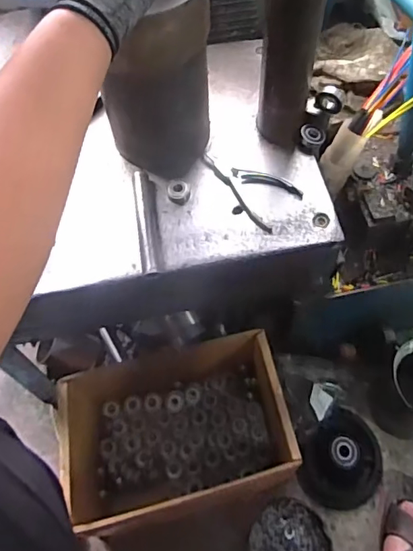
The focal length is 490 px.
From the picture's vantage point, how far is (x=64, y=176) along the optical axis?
33.8 centimetres

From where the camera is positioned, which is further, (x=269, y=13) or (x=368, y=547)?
(x=368, y=547)

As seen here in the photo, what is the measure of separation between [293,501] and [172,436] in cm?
22.1

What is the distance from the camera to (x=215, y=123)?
0.672 m

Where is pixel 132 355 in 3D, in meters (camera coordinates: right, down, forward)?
(-0.130, 0.130, 0.961)

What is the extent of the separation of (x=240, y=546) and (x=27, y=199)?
736mm

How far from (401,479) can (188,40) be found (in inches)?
31.39

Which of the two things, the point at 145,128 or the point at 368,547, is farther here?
the point at 368,547

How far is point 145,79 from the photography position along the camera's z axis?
1.587ft

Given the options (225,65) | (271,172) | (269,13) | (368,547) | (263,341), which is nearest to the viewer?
(269,13)

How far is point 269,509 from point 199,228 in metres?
0.522

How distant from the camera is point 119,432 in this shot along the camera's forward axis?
934mm

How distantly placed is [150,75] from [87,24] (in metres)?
0.155

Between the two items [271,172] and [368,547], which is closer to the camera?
[271,172]

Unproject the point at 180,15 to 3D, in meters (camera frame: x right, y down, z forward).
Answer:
(-0.026, -0.243, 0.422)

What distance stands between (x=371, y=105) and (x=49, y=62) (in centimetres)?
48.8

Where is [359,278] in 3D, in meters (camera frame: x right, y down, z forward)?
(0.235, -0.001, 0.766)

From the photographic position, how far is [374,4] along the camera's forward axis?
3.197 feet

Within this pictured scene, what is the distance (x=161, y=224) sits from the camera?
606 millimetres

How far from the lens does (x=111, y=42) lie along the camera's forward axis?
35.7cm

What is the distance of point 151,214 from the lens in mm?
603

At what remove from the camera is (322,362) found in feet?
2.936

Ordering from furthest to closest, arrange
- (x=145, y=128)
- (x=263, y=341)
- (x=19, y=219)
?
(x=263, y=341) → (x=145, y=128) → (x=19, y=219)
